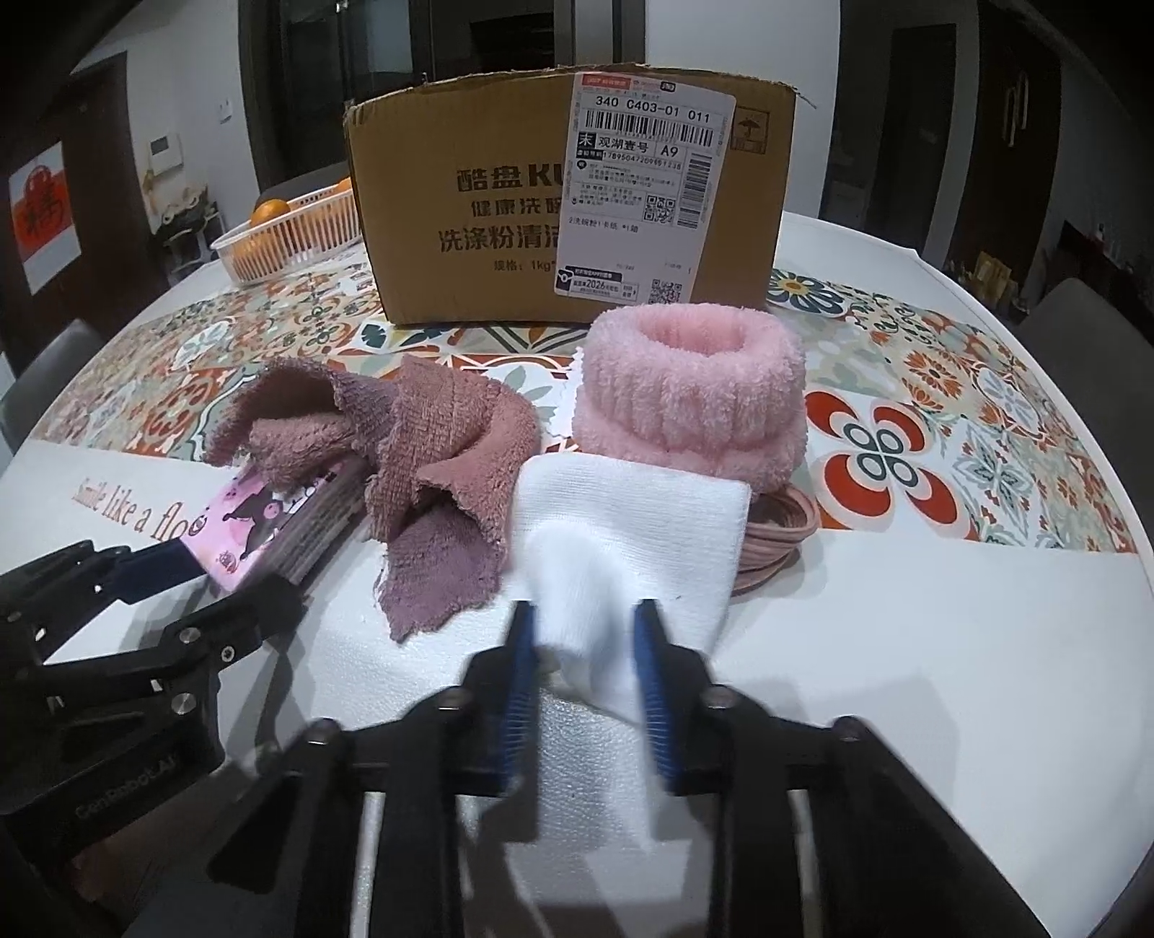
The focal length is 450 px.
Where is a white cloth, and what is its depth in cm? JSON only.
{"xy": [606, 535], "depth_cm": 12.6}
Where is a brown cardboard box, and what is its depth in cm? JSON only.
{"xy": [418, 144], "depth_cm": 16.2}
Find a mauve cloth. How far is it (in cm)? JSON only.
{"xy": [446, 441], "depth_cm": 15.6}
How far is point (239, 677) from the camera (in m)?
0.113
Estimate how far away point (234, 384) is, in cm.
23.8
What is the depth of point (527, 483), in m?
0.131
